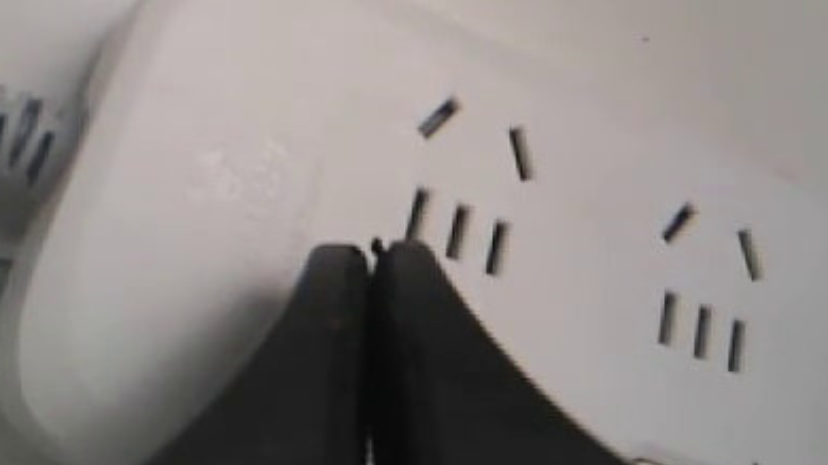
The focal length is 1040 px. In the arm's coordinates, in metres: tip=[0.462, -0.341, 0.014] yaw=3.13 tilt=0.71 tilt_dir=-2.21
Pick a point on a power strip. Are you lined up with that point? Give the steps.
Power strip: pixel (215, 158)
Spot straight below the gripper: (236, 348)
Offset right in the image ≈ -0.012 m
Offset up in the image ≈ 0.025 m
Image right, in the arm's axes = (cos(yaw), sin(yaw)) = (cos(3.13), sin(3.13)) = (-1.000, 0.012)
Image up, in the arm's axes = (-sin(yaw), cos(yaw)) = (-0.012, -1.000)
Move = offset right × image right + offset up × image up = -0.012 × (-1.000, 0.012) + 0.025 × (-0.012, -1.000) = (0.012, -0.025) m
New position = tip + move = (0.462, -0.341) + (0.012, -0.025) = (0.474, -0.366) m
Distance to move = √(0.012² + (-0.025)²) = 0.028 m
Lined up (within 0.02 m)? 0.028 ≥ 0.02, so no
